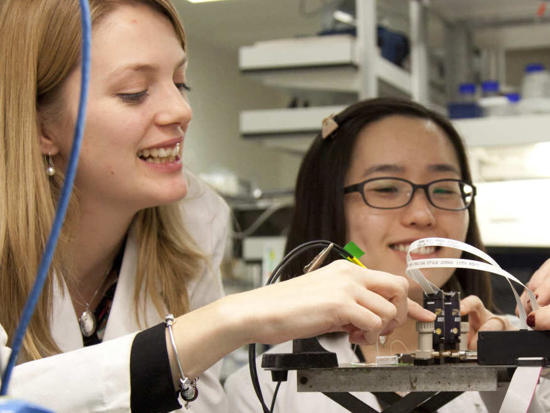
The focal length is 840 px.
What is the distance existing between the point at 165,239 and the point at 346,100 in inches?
55.2

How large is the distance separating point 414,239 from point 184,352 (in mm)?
696

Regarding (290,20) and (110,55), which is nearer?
(110,55)

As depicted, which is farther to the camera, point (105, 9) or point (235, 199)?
point (235, 199)

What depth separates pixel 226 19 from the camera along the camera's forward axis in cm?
305

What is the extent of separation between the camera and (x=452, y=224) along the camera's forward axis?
4.81 feet

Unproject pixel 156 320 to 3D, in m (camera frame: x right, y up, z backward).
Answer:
(-0.17, -0.17, -1.29)

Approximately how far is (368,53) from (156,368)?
5.97 ft

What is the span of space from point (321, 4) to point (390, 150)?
1.61 meters

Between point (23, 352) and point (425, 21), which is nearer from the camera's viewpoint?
point (23, 352)

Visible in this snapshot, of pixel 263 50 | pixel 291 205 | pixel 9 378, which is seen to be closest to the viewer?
pixel 9 378

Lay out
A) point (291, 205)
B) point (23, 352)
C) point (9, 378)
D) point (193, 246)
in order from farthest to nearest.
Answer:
point (291, 205)
point (193, 246)
point (23, 352)
point (9, 378)

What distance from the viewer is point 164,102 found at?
1.16 metres

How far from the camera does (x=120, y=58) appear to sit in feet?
3.75

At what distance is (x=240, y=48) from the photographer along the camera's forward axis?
8.44 ft

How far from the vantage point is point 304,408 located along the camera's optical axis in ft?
4.35

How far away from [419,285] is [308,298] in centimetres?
32

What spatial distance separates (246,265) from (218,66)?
881 mm

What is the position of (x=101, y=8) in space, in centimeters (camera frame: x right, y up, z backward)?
(-23, 27, -118)

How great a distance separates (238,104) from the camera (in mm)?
3890

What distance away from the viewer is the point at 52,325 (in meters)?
1.20

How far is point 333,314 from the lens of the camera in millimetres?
823

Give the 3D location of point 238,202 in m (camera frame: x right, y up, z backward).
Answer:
(-0.13, 0.01, -3.21)
